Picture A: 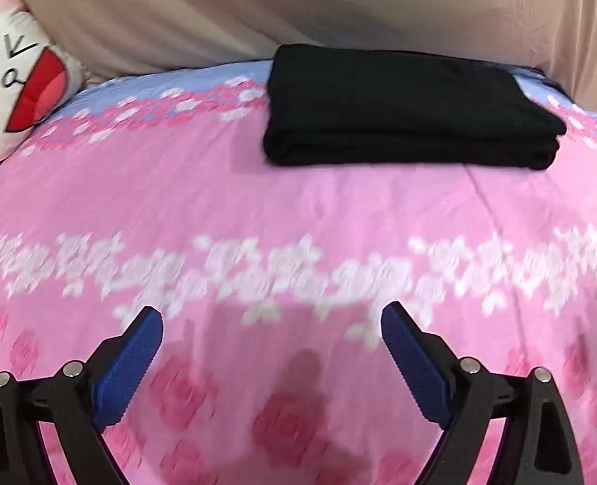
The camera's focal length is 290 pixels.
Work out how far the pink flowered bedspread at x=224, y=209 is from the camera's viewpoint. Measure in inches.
The depth is 8.3 in.

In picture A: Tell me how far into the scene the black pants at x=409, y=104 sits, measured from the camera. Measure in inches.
8.5 in or so.

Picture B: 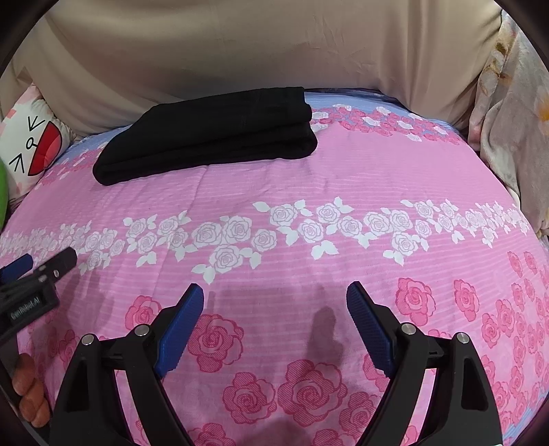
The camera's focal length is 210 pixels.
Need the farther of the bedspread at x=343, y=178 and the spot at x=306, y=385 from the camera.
The bedspread at x=343, y=178 is farther.

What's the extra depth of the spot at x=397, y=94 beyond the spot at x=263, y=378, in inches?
I'd say 10.9 in.

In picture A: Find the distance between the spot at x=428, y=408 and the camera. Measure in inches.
The depth is 2.9 in.

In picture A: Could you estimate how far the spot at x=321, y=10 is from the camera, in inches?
Maybe 12.3 in.

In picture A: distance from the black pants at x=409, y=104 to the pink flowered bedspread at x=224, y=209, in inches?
About 6.9 in, straight-line.

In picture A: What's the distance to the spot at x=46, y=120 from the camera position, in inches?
15.8 in, roughly.

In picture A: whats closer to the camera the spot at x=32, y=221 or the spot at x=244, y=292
Going with the spot at x=244, y=292.

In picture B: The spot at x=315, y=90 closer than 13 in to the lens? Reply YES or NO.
NO

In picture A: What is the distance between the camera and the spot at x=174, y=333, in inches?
It's 5.9 in away.

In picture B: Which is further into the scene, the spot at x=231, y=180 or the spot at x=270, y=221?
The spot at x=231, y=180, by depth.

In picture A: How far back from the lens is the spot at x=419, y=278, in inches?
Somewhere near 6.7 in.

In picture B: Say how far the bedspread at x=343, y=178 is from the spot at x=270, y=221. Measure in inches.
Best guess: 3.9 in.

